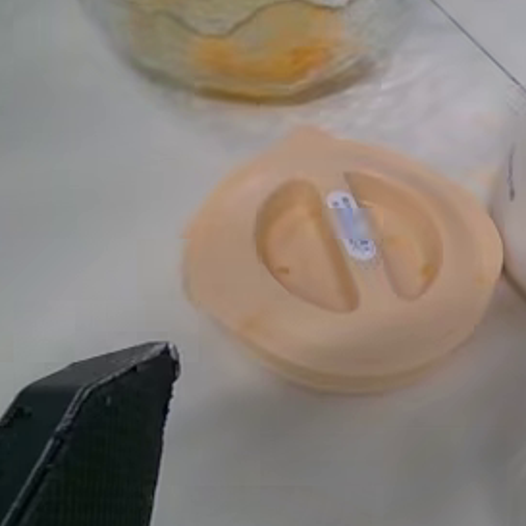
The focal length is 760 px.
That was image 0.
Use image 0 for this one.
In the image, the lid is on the right.
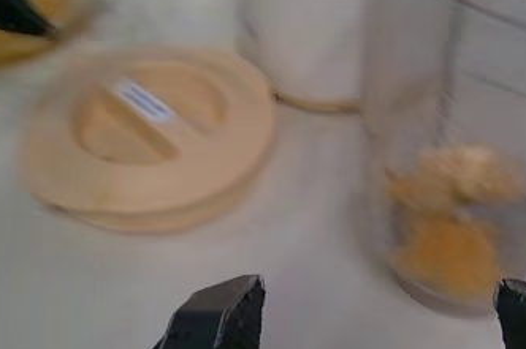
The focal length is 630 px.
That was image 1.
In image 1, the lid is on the left.
